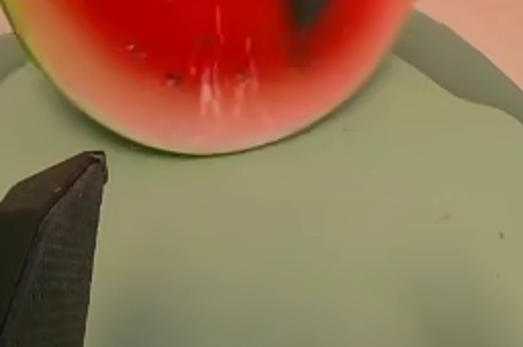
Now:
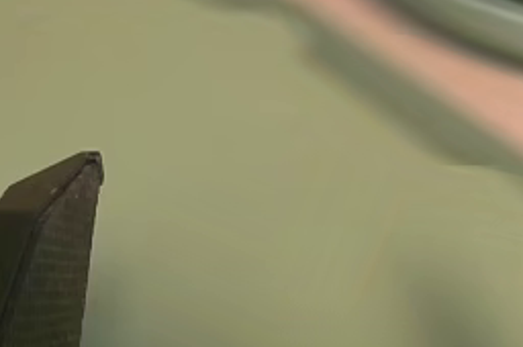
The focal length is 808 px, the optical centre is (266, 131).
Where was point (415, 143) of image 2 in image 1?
out of view
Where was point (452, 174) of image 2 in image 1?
out of view
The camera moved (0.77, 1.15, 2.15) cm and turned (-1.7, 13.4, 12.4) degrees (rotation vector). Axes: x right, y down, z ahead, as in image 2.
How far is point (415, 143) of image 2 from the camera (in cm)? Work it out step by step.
In image 1: out of view, so can't triangulate
Depth ≈ 22.1 cm
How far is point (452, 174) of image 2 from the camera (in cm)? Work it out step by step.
In image 1: out of view, so can't triangulate
Depth ≈ 21.2 cm
